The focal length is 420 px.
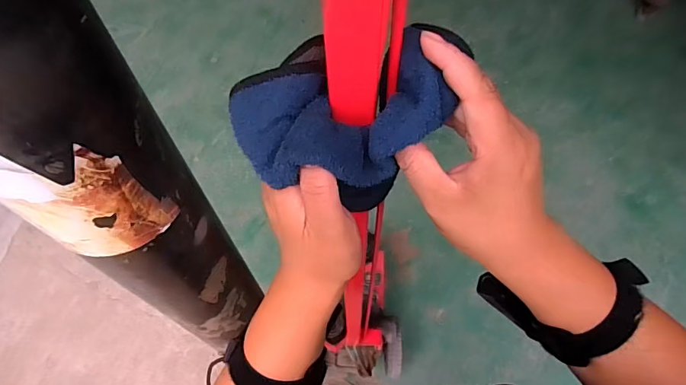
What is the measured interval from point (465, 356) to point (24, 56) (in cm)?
136.2

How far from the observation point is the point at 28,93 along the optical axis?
0.191 m

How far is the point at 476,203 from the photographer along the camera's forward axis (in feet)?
0.807

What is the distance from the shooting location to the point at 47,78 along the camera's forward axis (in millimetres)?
193

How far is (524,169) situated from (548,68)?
1.921m

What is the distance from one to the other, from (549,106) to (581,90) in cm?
13.3

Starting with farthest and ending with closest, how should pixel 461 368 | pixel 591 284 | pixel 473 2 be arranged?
pixel 473 2 > pixel 461 368 > pixel 591 284

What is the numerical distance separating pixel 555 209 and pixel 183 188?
155.4 cm

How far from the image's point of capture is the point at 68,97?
20.7 cm

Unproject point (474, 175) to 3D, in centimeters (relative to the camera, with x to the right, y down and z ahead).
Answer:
(7.4, -1.0, 24.0)

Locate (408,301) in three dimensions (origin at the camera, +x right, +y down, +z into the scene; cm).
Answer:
(21.1, 35.4, 137.3)

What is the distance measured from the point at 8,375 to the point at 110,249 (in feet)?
4.949

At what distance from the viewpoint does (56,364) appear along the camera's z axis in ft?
4.511

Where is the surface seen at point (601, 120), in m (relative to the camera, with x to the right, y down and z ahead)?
(1.098, -0.307, 1.805)

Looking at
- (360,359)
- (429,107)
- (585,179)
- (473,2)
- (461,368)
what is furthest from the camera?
(473,2)

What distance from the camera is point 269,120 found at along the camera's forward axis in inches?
9.68

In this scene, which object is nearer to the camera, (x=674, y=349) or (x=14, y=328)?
(x=674, y=349)

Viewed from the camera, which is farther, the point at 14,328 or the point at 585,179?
the point at 585,179

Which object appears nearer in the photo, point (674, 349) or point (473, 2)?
point (674, 349)

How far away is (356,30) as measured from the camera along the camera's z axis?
0.223 metres

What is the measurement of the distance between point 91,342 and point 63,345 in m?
0.094

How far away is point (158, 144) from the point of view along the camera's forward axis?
284mm

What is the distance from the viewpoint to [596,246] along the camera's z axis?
150.5 cm
